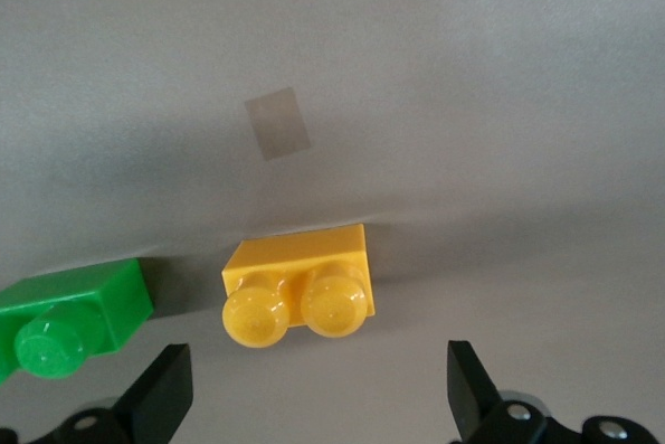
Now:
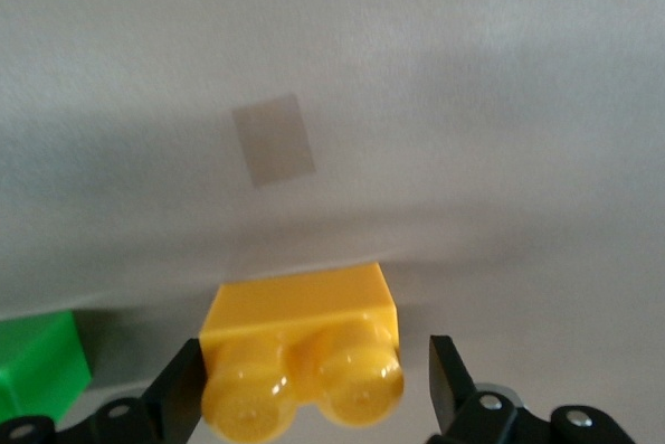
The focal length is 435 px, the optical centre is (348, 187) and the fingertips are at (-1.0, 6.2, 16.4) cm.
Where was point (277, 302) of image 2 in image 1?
[281, 251]
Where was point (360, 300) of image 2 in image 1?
[341, 248]
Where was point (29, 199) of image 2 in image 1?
[104, 176]
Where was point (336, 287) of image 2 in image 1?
[327, 241]
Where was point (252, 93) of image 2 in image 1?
[258, 88]
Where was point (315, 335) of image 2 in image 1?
[305, 272]
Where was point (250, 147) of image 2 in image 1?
[260, 129]
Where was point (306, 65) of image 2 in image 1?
[299, 64]
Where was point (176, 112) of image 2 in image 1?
[203, 106]
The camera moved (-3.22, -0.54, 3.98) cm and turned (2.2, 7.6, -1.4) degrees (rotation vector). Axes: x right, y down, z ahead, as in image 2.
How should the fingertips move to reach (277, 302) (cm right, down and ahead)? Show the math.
Match in image 1: (281, 251)
Lens distortion: small
Without the rotation = (281, 251) rotated by (-2.2, -7.6, 1.4) degrees = (218, 268)
Disparity in x = 218 - 277 = -59 px
Pixels from centre = 218 - 348 = -130 px
Depth = (focal length * move right - pixels from centre * move ahead) / disparity = (435 * (-3.22) - (-130) * 3.98) / (-59) = (-1400.7 - (-517.4)) / (-59) = -883.3 / (-59) = 15.0 cm
Right of the camera = (x - centre x) * depth / focal length = (277 - 348) * 15.0 / 435 = -2.4 cm
Down from the camera = (y - centre y) * depth / focal length = (302 - 187) * 15.0 / 435 = 4.0 cm
From the fingertips = (right, down, depth) - fingertips = (-2.4, 4.0, 15.0) - (-1.0, 6.2, 16.4) = (-1.4, -2.2, -1.4) cm
Is that point where the fingertips would close? no
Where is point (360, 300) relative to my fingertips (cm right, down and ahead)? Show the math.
Match in image 1: (341, 248)
Lens distortion: small
Without the rotation = (341, 248) rotated by (-2.2, -7.6, 1.4) degrees = (281, 265)
Disparity in x = 281 - 360 = -79 px
Pixels from centre = 281 - 348 = -67 px
Depth = (focal length * move right - pixels from centre * move ahead) / disparity = (435 * (-3.22) - (-67) * 3.98) / (-79) = (-1400.7 - (-266.66)) / (-79) = -1134.04 / (-79) = 14.4 cm
Right of the camera = (x - centre x) * depth / focal length = (360 - 348) * 14.4 / 435 = 0.4 cm
Down from the camera = (y - centre y) * depth / focal length = (300 - 187) * 14.4 / 435 = 3.7 cm
From the fingertips = (right, down, depth) - fingertips = (0.4, 3.7, 14.4) - (-1.0, 6.2, 16.4) = (1.4, -2.5, -2.0) cm
Is that point where the fingertips would close? no
